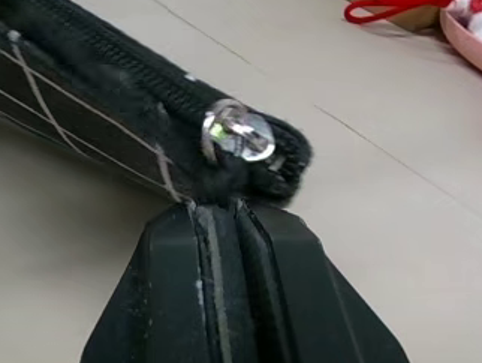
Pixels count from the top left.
* **true width of the zipper slider at pixel (232, 129):** 12 millimetres
